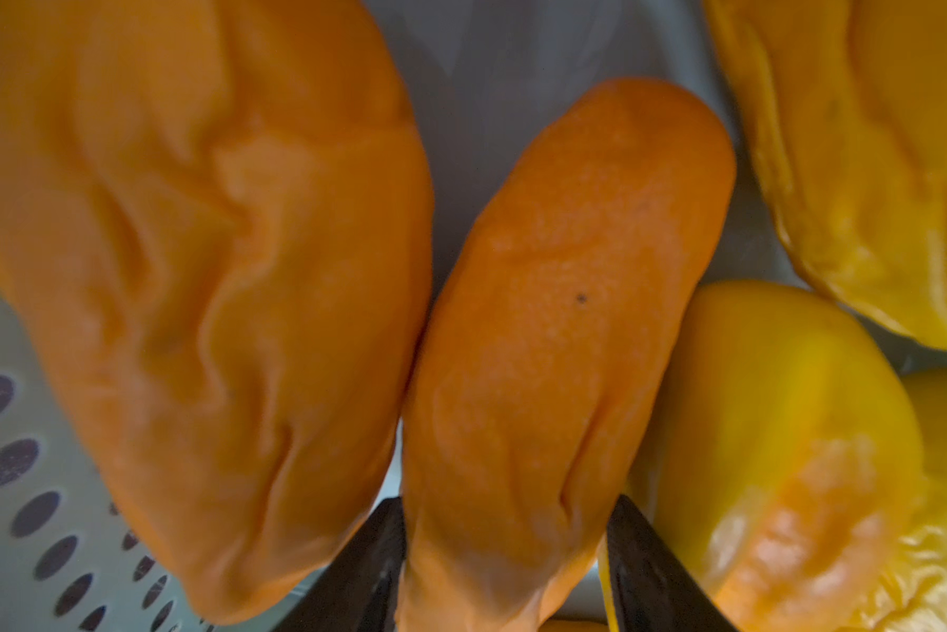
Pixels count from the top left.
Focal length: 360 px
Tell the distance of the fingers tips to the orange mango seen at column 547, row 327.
About 2.4 inches

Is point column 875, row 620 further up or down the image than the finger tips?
Down

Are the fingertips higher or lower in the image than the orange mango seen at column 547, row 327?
Lower

